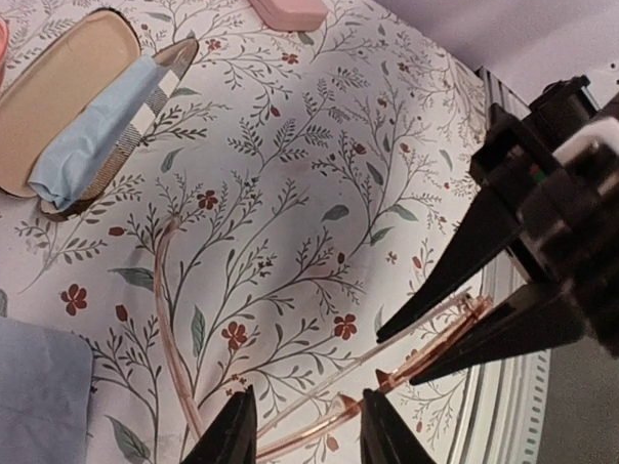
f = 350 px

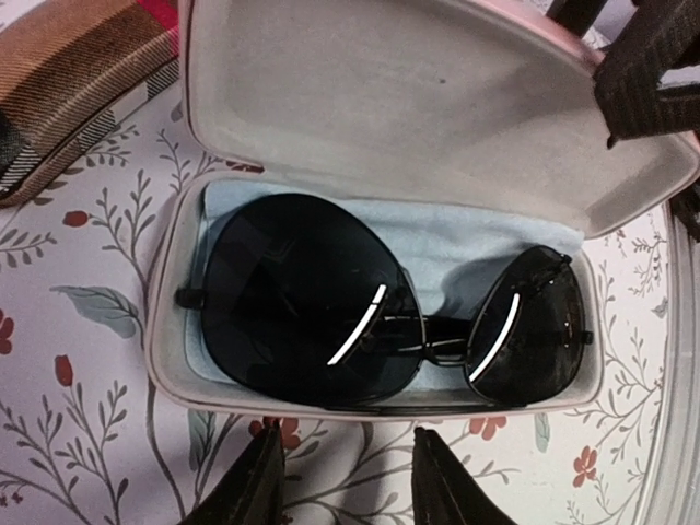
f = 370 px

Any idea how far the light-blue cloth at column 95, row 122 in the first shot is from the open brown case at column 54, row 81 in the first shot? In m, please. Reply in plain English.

It's about 0.045 m.

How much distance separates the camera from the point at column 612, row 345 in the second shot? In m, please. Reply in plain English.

The camera is 0.148 m from the point at column 612, row 345 in the second shot.

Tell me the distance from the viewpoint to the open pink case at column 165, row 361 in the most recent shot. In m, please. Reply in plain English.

It's roughly 0.089 m from the lens.

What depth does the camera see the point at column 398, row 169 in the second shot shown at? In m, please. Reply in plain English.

Estimated at 0.115 m.

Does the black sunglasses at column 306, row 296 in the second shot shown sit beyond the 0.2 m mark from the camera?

no

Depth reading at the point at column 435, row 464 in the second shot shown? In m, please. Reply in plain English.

That's 0.071 m.

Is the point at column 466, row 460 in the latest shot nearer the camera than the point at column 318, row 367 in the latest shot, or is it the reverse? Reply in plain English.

Closer: the point at column 318, row 367 in the latest shot

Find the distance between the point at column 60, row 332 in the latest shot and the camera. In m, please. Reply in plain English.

The depth is 0.088 m.

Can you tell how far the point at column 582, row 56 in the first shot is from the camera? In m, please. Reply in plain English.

It's about 0.430 m away.

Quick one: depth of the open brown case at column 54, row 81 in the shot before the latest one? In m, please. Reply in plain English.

Close to 0.174 m.

